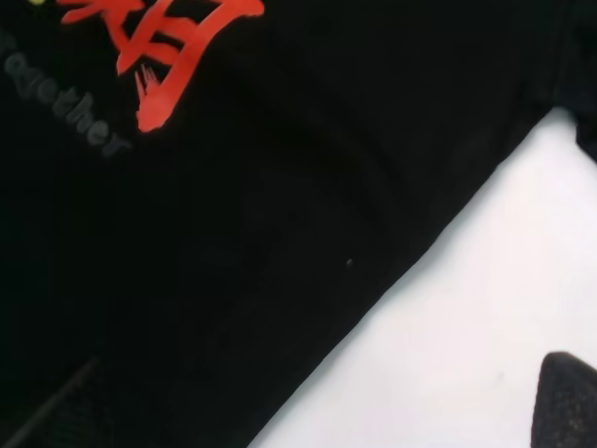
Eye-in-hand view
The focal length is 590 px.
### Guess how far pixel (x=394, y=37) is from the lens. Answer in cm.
22.2

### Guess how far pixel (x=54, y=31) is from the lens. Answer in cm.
23.2

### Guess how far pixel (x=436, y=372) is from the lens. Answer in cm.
24.0

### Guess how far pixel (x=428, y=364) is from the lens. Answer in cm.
24.0

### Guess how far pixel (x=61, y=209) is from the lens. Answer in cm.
24.0

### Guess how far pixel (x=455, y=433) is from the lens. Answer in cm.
24.4

